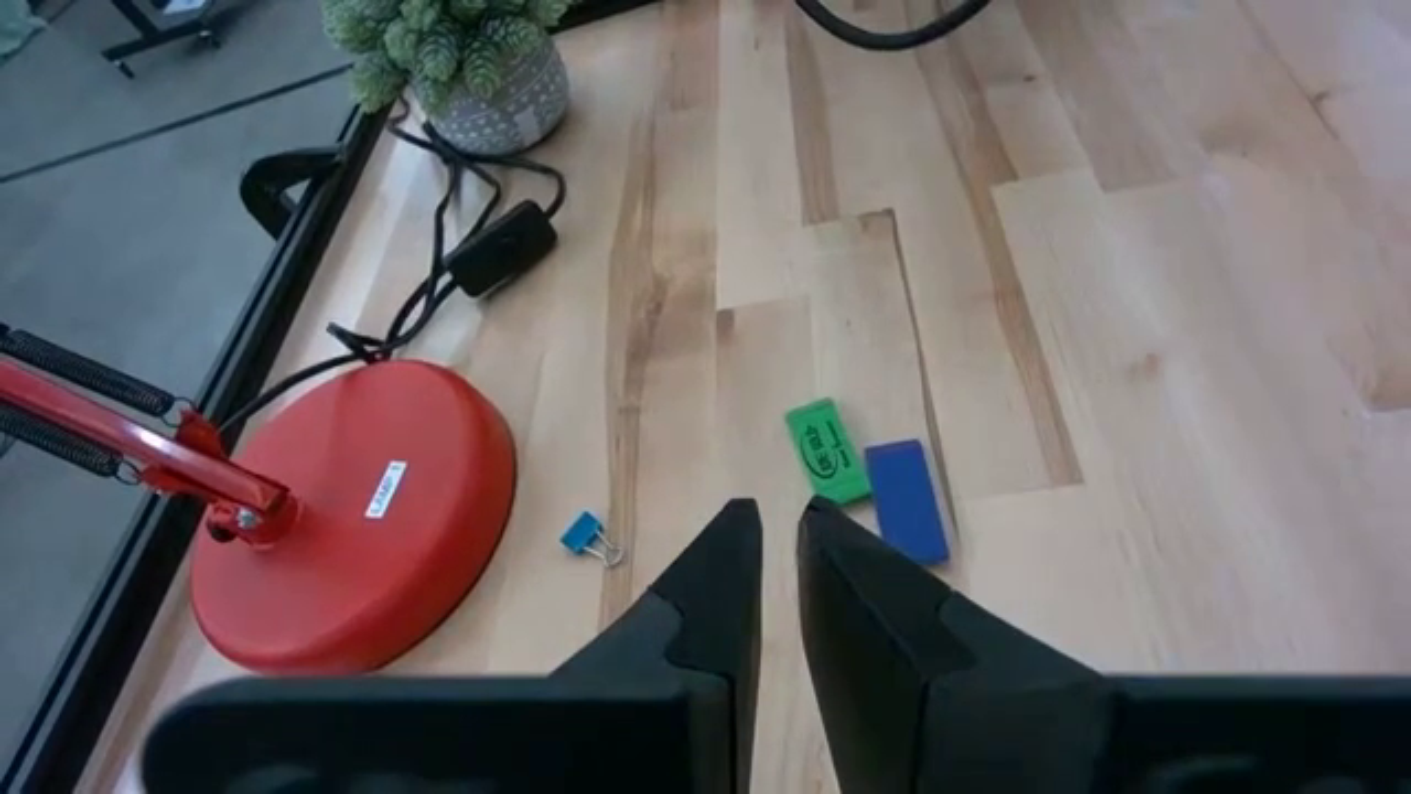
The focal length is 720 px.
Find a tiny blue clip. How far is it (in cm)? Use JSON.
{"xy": [585, 532], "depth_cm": 28.0}
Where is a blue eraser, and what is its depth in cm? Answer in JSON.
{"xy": [905, 495], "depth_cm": 24.9}
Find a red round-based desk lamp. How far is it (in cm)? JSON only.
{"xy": [360, 497], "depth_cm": 29.5}
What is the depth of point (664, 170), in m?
0.408
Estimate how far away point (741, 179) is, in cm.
38.3
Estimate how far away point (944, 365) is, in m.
0.282
